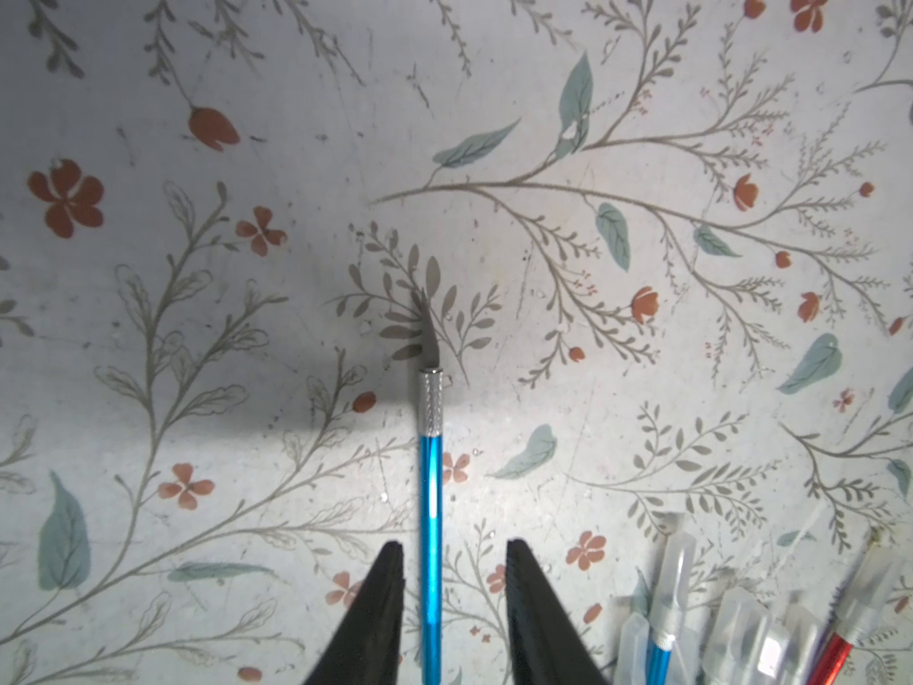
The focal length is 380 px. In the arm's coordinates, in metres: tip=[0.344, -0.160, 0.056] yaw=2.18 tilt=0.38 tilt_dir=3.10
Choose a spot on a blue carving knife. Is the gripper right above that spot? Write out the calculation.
Blue carving knife: pixel (431, 412)
Spot straight below the gripper: (427, 487)
Gap right in the image ≈ 0.002 m
Gap up in the image ≈ 0.023 m
Image right, in the arm's axes = (cos(yaw), sin(yaw)) = (cos(2.18), sin(2.18)) = (-0.572, 0.820)
Image up, in the arm's axes = (-sin(yaw), cos(yaw)) = (-0.820, -0.572)
Move = gap right * image right + gap up * image up = 0.002 * (-0.572, 0.820) + 0.023 * (-0.820, -0.572) = (-0.020, -0.012) m
Goal = tip + move = (0.344, -0.160) + (-0.020, -0.012) = (0.324, -0.172) m
Distance to move = sqrt((-0.020)^2 + (-0.012)^2) = 0.023 m
Lined up (within 0.02 m)? 0.023 >= 0.02, so no
